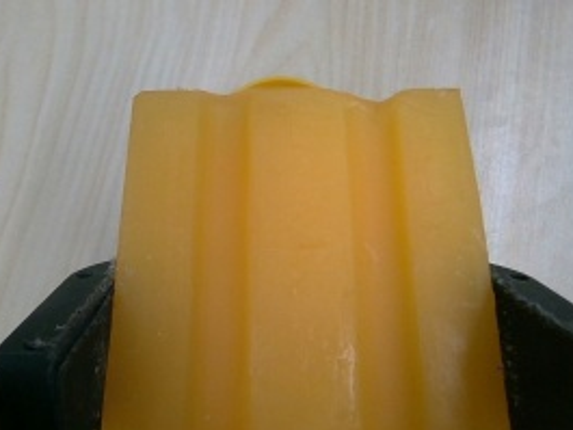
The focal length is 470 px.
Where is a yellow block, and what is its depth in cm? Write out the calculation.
Pixel: (305, 405)
Opposite edges: (115, 301), (491, 301)
Apparent size = 491 − 115 = 376 px
Actual size ≈ 6.6 cm
Depth = focal length × actual size ÷ apparent size = 470 × 6.6 ÷ 376 = 8.2 cm
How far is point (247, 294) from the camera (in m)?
0.081
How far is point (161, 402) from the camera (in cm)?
7.7
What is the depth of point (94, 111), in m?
0.219
